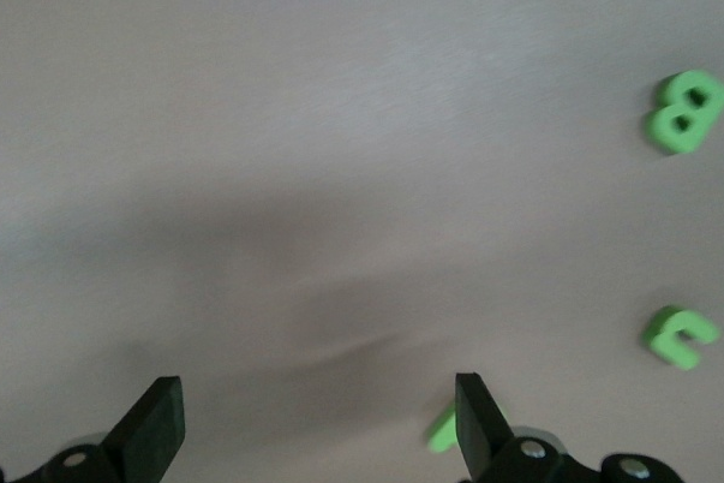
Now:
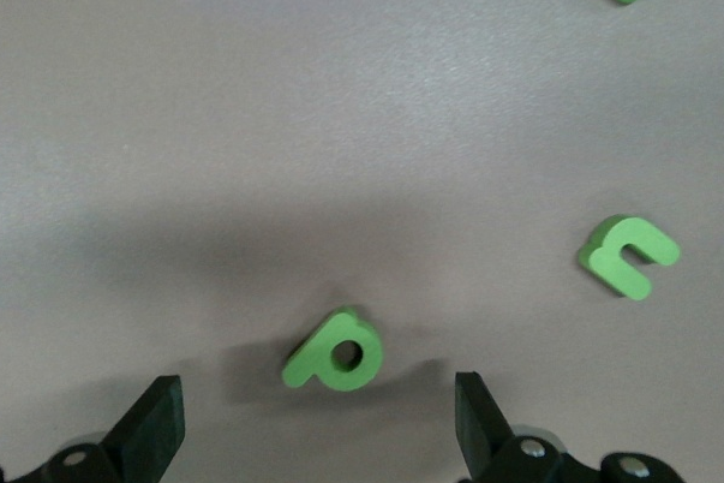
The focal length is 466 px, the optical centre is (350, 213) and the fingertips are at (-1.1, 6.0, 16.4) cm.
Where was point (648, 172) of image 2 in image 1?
[693, 274]
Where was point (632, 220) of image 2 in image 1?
[684, 313]
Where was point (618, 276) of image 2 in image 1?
[675, 353]
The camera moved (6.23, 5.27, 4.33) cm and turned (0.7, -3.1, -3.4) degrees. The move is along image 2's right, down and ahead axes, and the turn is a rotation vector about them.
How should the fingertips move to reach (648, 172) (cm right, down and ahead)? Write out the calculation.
In image 1: (693, 274)
Lens distortion: small
Corrected for the turn = (693, 274) rotated by (-0.7, 3.1, 3.4) degrees = (730, 304)
Disparity in y = 304 − 172 = 132 px
Pixels from centre = 304 − 213 = 91 px
Depth = (focal length × move down − pixels from centre × move ahead) / disparity = (466 × 5.27 − 91 × 4.33) / 132 = (2455.82 − 394.03) / 132 = 2061.79 / 132 = 15.6 cm
Right of the camera ≈ 10.1 cm
Down from the camera ≈ -1.4 cm
From the fingertips = (right, down, depth) − fingertips = (10.1, -1.4, 15.6) − (-1.1, 6.0, 16.4) = (11.2, -7.4, -0.8) cm
If I closed now, would that point be between the fingertips? no
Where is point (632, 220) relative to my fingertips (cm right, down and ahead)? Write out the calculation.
In image 1: (684, 313)
Lens distortion: small
Corrected for the turn = (684, 313) rotated by (-0.7, 3.1, 3.4) degrees = (718, 345)
Disparity in y = 345 − 220 = 125 px
Pixels from centre = 345 − 213 = 132 px
Depth = (focal length × move down − pixels from centre × move ahead) / disparity = (466 × 5.27 − 132 × 4.33) / 125 = (2455.82 − 571.56) / 125 = 1884.26 / 125 = 15.1 cm
Right of the camera = (x − centre x) × depth / focal length = (632 − 350) × 15.1 / 466 = 9.1 cm
Down from the camera = (y − centre y) × depth / focal length = (220 − 213) × 15.1 / 466 = 0.2 cm
From the fingertips = (right, down, depth) − fingertips = (9.1, 0.2, 15.1) − (-1.1, 6.0, 16.4) = (10.2, -5.8, -1.3) cm
If I closed now, would that point be between the fingertips? no
